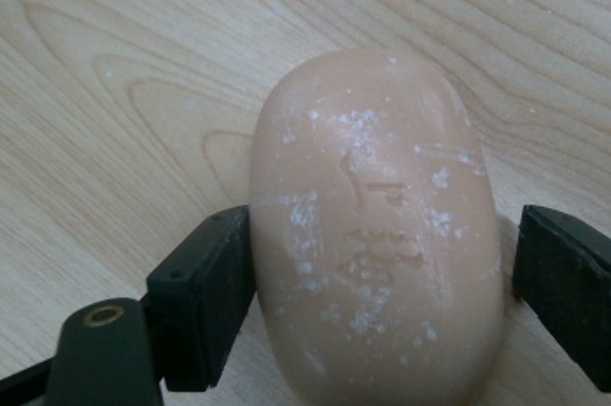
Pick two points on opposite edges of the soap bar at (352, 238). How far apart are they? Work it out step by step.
Real size ≈ 5.2 cm
Edge pixels: (252, 248), (496, 225)
Size in the image = √((496 - 252)² + (248 - 225)²) = 245 px
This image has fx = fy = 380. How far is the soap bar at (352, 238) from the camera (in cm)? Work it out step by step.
Distance = focal length · real size / size in the image = 380 · 5.2 / 245 = 8.1 cm
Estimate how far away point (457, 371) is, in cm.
6.9
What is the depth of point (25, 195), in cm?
11.3
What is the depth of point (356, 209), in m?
0.081
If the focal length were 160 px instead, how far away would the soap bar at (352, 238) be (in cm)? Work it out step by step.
Distance = focal length · real size / size in the image = 160 · 5.2 / 245 = 3.4 cm
